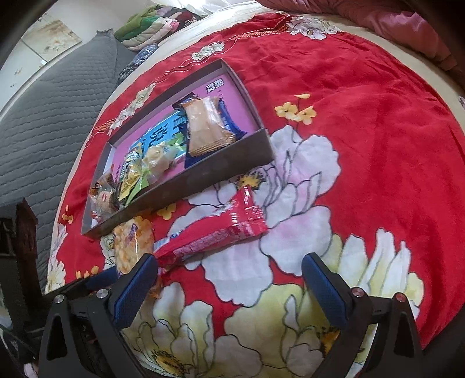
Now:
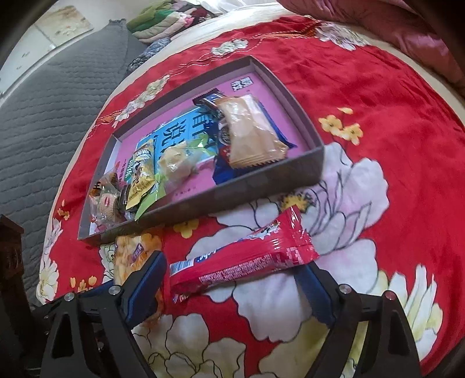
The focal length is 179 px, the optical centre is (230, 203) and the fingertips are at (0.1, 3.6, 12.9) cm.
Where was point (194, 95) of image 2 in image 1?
[175, 100]
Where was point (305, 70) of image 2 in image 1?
[269, 65]
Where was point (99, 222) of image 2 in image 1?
[98, 215]
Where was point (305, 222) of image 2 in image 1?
[258, 196]
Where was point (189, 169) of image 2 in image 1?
[168, 163]
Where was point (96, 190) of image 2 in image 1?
[95, 189]
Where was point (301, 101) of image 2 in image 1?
[260, 94]
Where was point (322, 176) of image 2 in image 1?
[273, 155]
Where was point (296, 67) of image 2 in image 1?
[261, 63]
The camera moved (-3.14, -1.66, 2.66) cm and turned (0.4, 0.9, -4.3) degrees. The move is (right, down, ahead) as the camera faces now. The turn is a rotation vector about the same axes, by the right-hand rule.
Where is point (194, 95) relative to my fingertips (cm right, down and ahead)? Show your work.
Match in image 1: (175, 100)
Lens distortion: too large to triangulate
Estimated depth ≈ 25.4 cm
Right of the camera ≈ -5.9 cm
Down from the camera ≈ -18.0 cm
Offset = (right, down, depth) − fingertips = (-5.9, -18.0, 25.4) − (0.1, 3.6, 12.9) = (-6.0, -21.6, 12.5) cm
Would closing now pinch that exact spot? no
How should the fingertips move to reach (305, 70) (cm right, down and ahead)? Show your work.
Match in image 1: (269, 65)
Lens distortion: too large to triangulate
Estimated depth ≈ 17.1 cm
Right of the camera ≈ 9.9 cm
Down from the camera ≈ -17.5 cm
Offset = (right, down, depth) − fingertips = (9.9, -17.5, 17.1) − (0.1, 3.6, 12.9) = (9.8, -21.1, 4.2) cm
Would closing now pinch that exact spot? no
